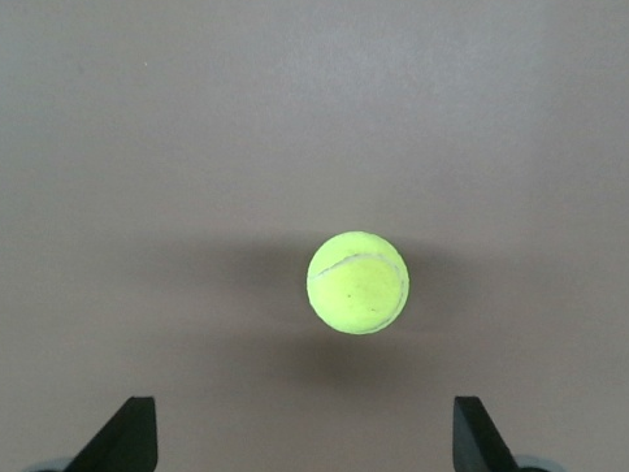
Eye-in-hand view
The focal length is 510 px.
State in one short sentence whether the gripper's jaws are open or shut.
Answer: The gripper's jaws are open.
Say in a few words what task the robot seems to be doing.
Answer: Reaching to pick up a ball
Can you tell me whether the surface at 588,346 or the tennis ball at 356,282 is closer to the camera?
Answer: The tennis ball at 356,282.
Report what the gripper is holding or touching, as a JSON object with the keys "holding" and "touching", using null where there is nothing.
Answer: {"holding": null, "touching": null}
